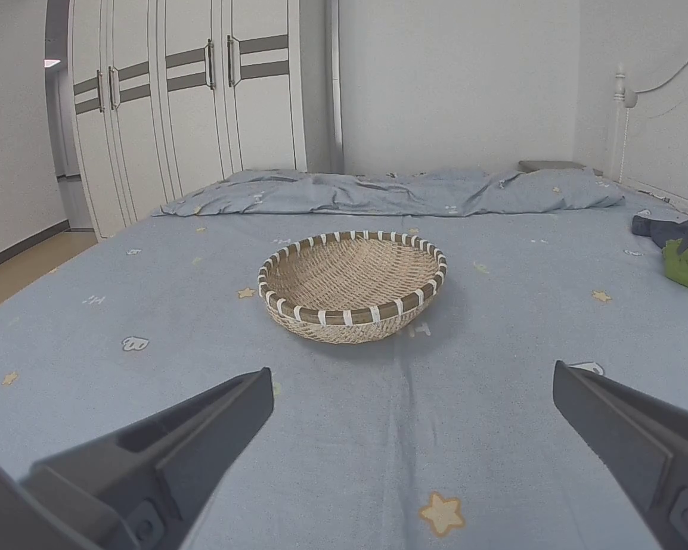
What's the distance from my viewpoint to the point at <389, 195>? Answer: About 90.4 centimeters.
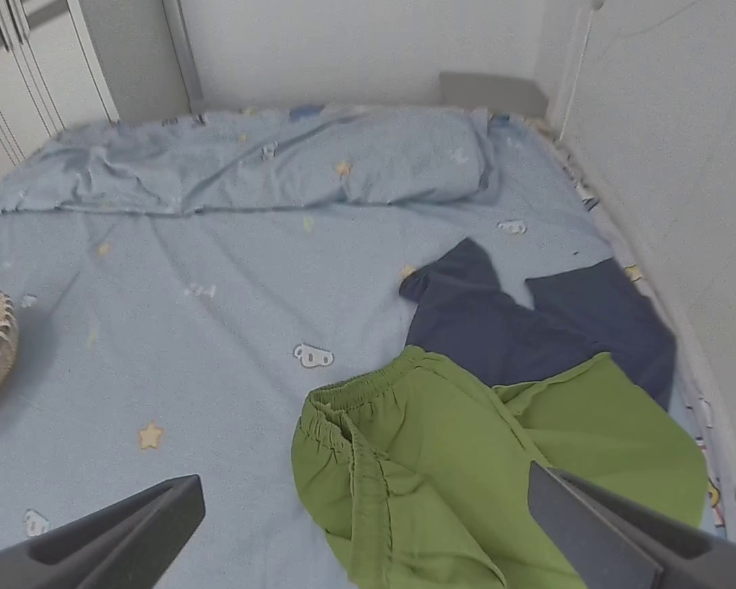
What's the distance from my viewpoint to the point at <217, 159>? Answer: About 71.6 centimeters.
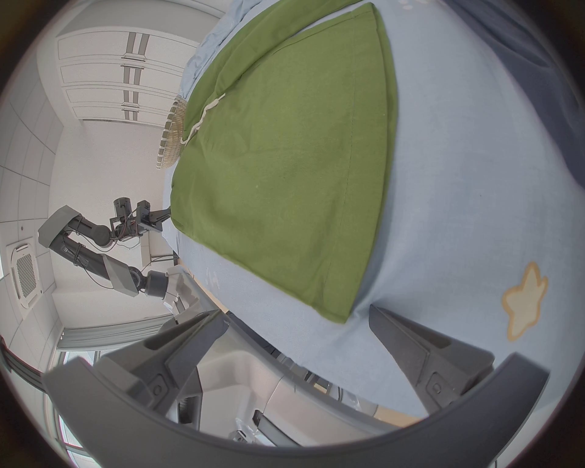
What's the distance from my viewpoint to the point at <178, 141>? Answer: About 37.9 centimeters.
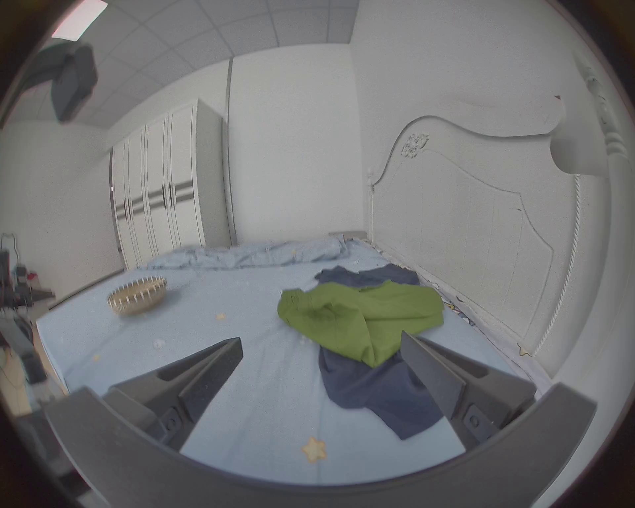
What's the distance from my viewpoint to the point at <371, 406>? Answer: About 19.9 centimeters.
